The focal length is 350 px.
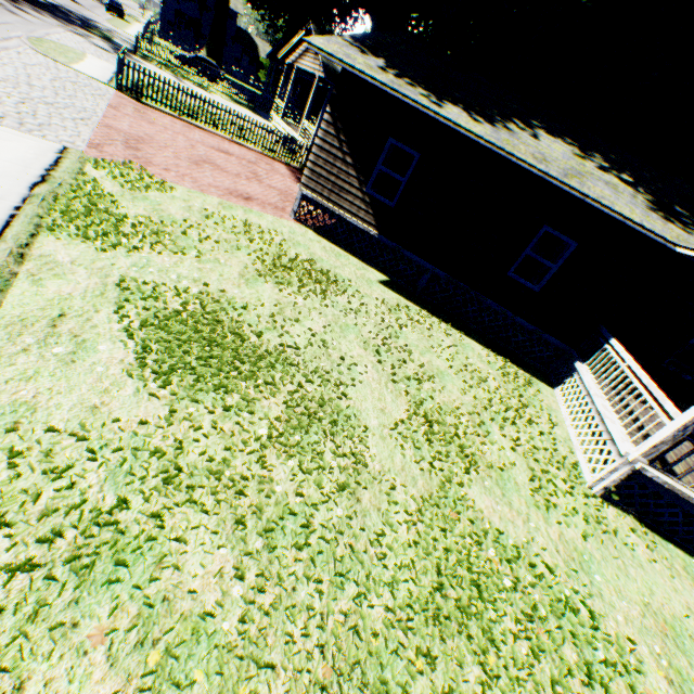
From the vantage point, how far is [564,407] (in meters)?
9.36

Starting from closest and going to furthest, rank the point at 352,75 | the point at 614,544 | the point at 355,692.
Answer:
the point at 355,692
the point at 614,544
the point at 352,75

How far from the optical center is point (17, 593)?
246 cm

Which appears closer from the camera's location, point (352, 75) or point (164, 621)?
point (164, 621)

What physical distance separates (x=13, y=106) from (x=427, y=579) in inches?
540

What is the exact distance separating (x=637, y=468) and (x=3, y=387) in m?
9.43

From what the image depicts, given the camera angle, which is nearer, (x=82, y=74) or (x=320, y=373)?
(x=320, y=373)

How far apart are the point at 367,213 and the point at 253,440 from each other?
880 centimetres

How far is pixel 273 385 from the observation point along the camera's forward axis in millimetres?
5219

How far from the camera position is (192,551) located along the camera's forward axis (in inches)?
123

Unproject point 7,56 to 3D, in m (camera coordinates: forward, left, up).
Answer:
(11.91, 11.66, 9.95)

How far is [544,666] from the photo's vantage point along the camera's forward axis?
3730 millimetres

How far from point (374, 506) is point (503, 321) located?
8.55 meters

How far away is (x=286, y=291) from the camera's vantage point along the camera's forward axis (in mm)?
7762

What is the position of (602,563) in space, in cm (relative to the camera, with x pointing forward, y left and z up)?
(538, -396, -336)

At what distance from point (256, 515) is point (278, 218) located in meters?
9.88

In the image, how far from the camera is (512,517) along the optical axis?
5.29m

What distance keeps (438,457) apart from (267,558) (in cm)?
321

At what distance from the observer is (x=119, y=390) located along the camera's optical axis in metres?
4.04

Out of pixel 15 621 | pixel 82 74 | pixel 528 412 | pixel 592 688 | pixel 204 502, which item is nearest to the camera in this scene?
pixel 15 621

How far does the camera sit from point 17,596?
245cm

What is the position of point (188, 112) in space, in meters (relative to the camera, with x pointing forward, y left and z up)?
(16.61, 7.60, 11.24)
